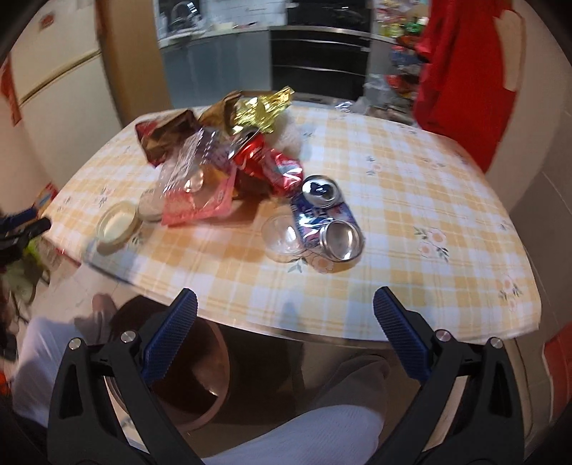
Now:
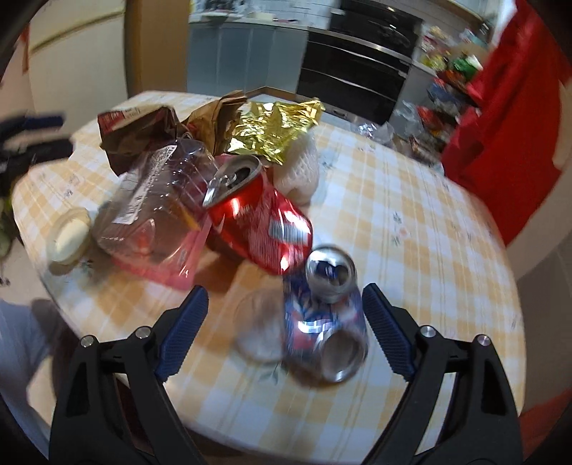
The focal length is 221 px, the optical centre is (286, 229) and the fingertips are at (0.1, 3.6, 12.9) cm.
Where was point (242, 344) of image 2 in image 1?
[270, 251]
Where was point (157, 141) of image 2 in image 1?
[185, 134]
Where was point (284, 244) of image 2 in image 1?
[285, 176]
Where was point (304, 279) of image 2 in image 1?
[304, 199]
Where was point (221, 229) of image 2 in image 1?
[244, 166]
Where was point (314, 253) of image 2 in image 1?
[306, 181]
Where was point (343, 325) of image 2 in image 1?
[337, 220]
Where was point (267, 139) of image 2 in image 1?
[258, 122]
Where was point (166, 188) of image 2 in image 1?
[201, 158]
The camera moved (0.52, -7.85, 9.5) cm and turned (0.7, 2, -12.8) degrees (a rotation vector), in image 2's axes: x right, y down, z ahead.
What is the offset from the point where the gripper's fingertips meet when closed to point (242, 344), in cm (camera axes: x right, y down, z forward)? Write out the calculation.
Same point in image 1: (270, 251)
Lens distortion: too large to triangulate
Estimated depth ≈ 17.4 cm
Right of the camera ≈ -4.0 cm
Down from the camera ≈ 10.3 cm
Offset = (right, down, depth) - fingertips = (-4.0, 10.3, 17.4) - (0.1, 3.6, 12.9) = (-4.1, 6.7, 4.5) cm
Would closing now pinch that exact spot? no
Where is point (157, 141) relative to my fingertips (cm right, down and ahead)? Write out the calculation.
Same point in image 1: (185, 134)
Lens distortion: too large to triangulate
Estimated depth ≈ 17.0 cm
Right of the camera ≈ -12.1 cm
Down from the camera ≈ -8.3 cm
Offset = (right, down, depth) - fingertips = (-12.1, -8.3, 17.0) - (0.1, 3.6, 12.9) = (-12.2, -11.9, 4.1) cm
Would closing now pinch that exact spot? no
